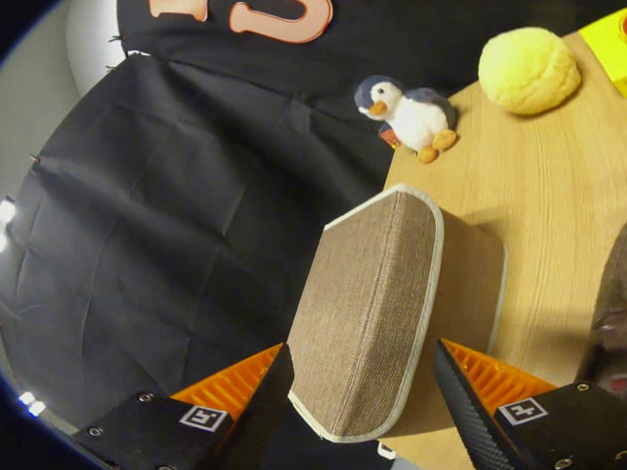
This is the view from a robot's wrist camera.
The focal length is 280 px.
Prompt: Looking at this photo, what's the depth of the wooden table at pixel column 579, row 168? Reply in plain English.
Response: Close to 21.0 cm.

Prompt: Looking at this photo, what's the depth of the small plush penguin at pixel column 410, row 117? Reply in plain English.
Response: Close to 48.5 cm.

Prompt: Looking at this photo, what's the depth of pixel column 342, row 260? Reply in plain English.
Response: Close to 29.4 cm.

